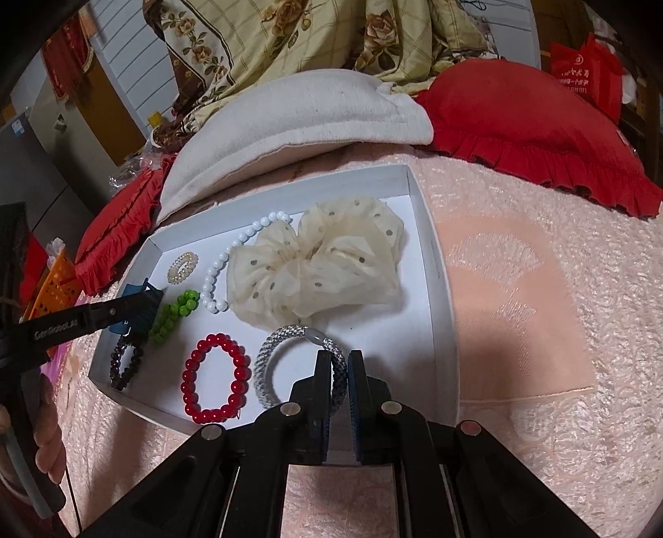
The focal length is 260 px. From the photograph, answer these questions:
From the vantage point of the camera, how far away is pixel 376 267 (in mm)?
145

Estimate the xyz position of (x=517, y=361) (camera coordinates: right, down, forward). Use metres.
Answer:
(0.102, 0.038, 0.112)

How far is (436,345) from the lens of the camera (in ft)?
0.425

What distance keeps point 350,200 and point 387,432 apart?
0.535ft

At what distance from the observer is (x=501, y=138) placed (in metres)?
0.193

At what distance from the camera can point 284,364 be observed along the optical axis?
155mm

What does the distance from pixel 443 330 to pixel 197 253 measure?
0.265 m

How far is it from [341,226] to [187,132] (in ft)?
2.705

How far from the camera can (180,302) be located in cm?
21.4

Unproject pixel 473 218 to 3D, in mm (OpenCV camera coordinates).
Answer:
(110, -59, 174)

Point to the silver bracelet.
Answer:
(286, 364)

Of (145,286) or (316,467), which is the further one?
(145,286)

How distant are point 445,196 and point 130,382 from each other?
35.2 cm

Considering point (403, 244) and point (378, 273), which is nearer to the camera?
point (378, 273)

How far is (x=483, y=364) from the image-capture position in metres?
0.119

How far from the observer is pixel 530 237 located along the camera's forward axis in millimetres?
150

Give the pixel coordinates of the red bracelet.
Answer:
(215, 378)

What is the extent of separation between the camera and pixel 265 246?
0.174m

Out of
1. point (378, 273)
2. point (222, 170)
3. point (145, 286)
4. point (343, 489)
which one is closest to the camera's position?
point (343, 489)
